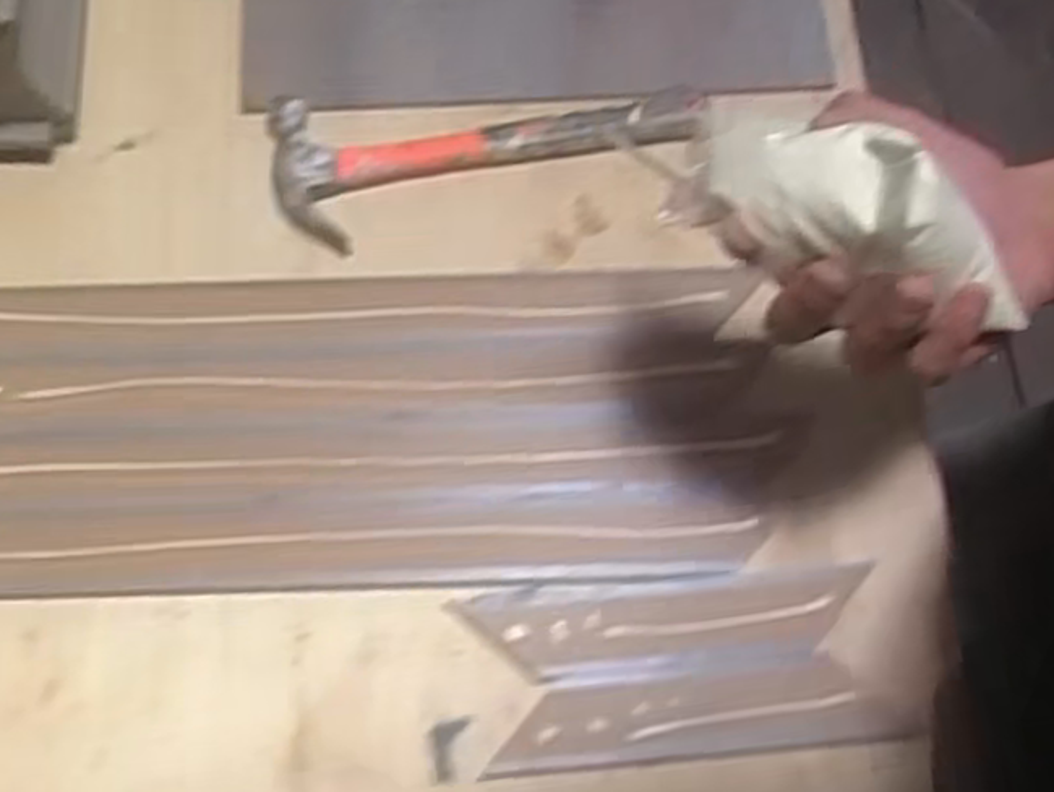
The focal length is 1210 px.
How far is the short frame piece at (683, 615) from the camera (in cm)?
64.3
